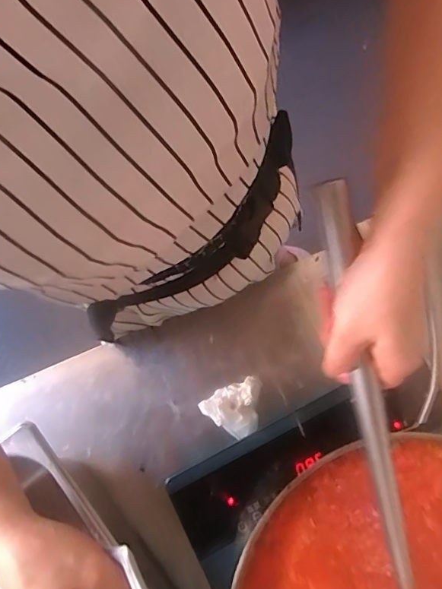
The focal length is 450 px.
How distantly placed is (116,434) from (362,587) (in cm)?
33.6

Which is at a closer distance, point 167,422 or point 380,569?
point 380,569

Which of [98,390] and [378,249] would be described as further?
[98,390]

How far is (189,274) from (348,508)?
0.268 meters

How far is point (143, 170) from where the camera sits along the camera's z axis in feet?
0.750

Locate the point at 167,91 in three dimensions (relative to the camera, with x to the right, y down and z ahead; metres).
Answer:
(-0.024, -0.094, 0.212)

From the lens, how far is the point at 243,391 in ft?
1.860

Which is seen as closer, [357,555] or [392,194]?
[392,194]

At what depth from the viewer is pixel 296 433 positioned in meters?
0.679

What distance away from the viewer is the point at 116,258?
0.870 feet

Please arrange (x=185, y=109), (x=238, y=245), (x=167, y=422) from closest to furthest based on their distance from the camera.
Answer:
(x=185, y=109) → (x=238, y=245) → (x=167, y=422)

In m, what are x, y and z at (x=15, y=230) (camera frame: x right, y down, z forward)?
(-0.098, -0.030, 0.218)

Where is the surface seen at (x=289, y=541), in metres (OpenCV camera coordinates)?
(0.064, 0.232, 0.409)

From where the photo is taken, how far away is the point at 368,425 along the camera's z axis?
1.024ft

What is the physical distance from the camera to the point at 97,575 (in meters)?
0.264

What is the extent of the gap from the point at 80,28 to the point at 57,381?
51.6 cm

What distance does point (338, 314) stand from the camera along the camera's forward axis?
274 mm

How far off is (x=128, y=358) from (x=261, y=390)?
18.5 centimetres

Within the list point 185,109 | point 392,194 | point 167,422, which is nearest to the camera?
point 185,109

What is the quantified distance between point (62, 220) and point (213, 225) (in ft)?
0.441

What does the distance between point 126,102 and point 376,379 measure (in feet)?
0.744

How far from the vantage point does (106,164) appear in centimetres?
21.7

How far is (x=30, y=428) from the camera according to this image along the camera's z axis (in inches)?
17.73
